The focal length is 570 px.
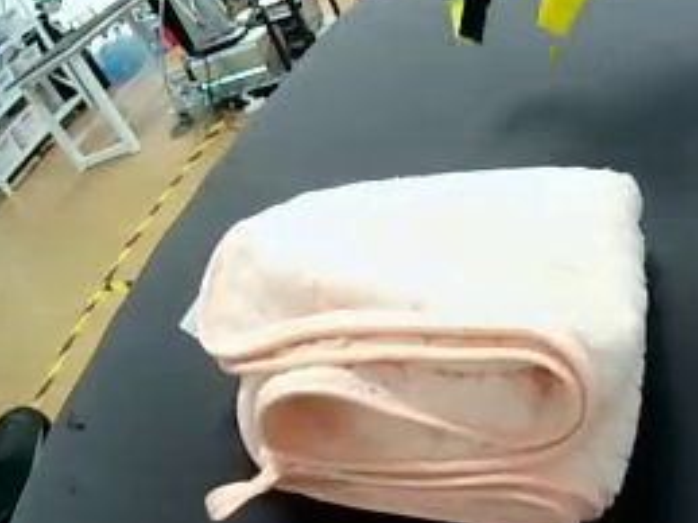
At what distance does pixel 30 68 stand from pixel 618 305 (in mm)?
3244

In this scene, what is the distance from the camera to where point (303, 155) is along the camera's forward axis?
48.8 cm

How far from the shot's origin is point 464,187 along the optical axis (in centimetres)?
28.2

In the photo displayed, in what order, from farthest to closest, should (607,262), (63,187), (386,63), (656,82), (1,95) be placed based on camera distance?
(1,95)
(63,187)
(386,63)
(656,82)
(607,262)

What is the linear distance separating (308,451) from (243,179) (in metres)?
0.330

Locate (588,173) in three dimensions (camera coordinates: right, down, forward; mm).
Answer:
(116, -47, 262)

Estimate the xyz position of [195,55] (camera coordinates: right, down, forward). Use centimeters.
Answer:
(-74.8, -102.3, 259.6)

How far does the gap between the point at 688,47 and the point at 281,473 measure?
47.8 centimetres

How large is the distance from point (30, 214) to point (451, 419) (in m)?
3.443

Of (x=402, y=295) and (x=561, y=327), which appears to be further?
(x=402, y=295)

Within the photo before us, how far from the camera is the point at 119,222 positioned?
7.704 feet

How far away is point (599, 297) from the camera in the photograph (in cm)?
19.0

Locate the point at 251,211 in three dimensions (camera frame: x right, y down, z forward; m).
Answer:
(-0.077, -0.041, 0.454)

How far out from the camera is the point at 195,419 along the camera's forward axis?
0.317m

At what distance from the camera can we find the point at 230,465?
28.2 cm

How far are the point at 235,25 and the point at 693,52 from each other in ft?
8.411

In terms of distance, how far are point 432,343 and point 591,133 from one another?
0.824 feet

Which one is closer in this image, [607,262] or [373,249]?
[607,262]

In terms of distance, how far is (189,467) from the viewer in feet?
0.956

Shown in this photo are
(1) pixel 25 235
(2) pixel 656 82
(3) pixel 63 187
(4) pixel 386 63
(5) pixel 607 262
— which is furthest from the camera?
(3) pixel 63 187

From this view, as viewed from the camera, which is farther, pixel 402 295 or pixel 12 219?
pixel 12 219

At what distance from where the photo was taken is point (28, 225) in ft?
9.549

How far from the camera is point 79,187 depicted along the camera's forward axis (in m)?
2.893
